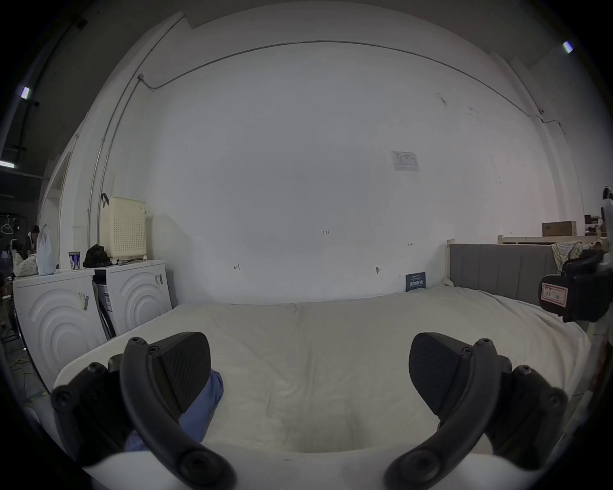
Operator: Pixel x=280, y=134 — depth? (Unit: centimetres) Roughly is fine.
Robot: About 120 cm
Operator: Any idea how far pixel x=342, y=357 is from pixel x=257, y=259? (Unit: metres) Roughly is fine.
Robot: About 0.88 m
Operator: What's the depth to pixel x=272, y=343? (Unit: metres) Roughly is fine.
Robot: About 0.64 m
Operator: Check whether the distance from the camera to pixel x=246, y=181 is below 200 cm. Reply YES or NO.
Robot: YES
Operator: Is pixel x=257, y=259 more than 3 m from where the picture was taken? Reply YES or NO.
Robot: NO
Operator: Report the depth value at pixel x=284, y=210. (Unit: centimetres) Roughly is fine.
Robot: About 121 cm
